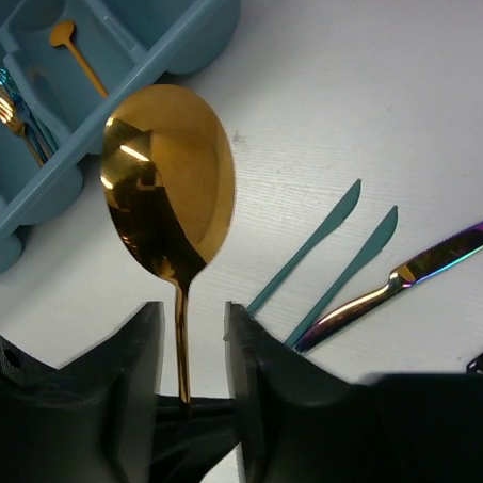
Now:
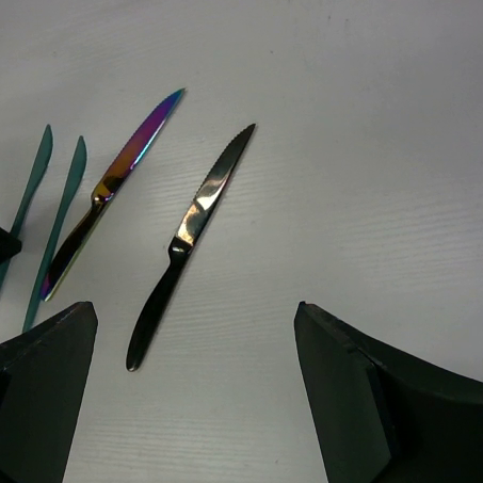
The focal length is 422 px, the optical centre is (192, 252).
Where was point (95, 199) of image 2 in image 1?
[393, 278]
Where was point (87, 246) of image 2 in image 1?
[366, 320]
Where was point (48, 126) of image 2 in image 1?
[359, 181]
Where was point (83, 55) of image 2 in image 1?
[428, 123]
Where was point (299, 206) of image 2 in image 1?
out of view
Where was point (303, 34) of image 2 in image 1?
out of view
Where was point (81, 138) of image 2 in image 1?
[395, 208]
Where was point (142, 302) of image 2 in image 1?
hidden
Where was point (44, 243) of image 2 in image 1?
[315, 296]
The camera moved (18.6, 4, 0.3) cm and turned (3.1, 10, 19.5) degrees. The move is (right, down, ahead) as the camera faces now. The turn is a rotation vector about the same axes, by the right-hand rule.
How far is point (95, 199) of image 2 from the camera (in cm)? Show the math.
Match in image 1: (393, 278)
Lens distortion: small
With the camera's turn undone = (393, 278) rotated by (-3.1, -10, -19.5) degrees = (311, 246)
Parallax in x = 311 - 95 = 216 px
Pixels from centre = 311 - 192 = 119 px
Depth = (focal length * move right - pixels from centre * move ahead) / parallax = (422 * 18.6 - 119 * 0.3) / 216 = (7849.2 - 35.7) / 216 = 7813.5 / 216 = 36.2 cm
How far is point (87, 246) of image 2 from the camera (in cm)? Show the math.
Match in image 1: (366, 320)
Lens distortion: small
With the camera's turn undone = (366, 320) rotated by (-3.1, -10, -19.5) degrees = (302, 292)
Parallax in x = 302 - 87 = 215 px
Pixels from centre = 302 - 192 = 110 px
Depth = (focal length * move right - pixels from centre * move ahead) / parallax = (422 * 18.6 - 110 * 0.3) / 215 = (7849.2 - 33) / 215 = 7816.2 / 215 = 36.4 cm
